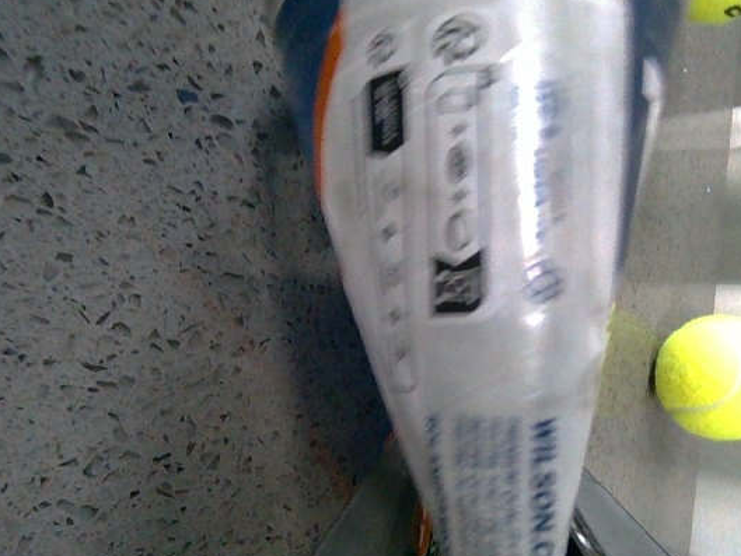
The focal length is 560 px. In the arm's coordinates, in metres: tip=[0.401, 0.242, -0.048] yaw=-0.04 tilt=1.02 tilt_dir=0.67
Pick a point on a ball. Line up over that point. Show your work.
Ball: at (723, 370)
Where the gripper would land: (296, 417)
Offset right in the picture ≈ 0.231 m
Offset up in the picture ≈ 0.008 m
Picture right, in the arm's axes = (cos(yaw), sin(yaw)) = (cos(-0.04), sin(-0.04)) = (0.999, -0.040)
Picture up, in the arm's axes = (-sin(yaw), cos(yaw)) = (0.040, 0.999)
Move = offset right × picture right + offset up × picture up = 0.231 × (0.999, -0.040) + 0.008 × (0.040, 0.999) = (0.231, -0.001) m
New position = tip + move = (0.401, 0.242) + (0.231, -0.001) = (0.632, 0.241) m
Distance to move = √(0.231² + (-0.001)²) = 0.231 m
Lined up already (within 0.02 m)? 0.231 ≥ 0.02, so no
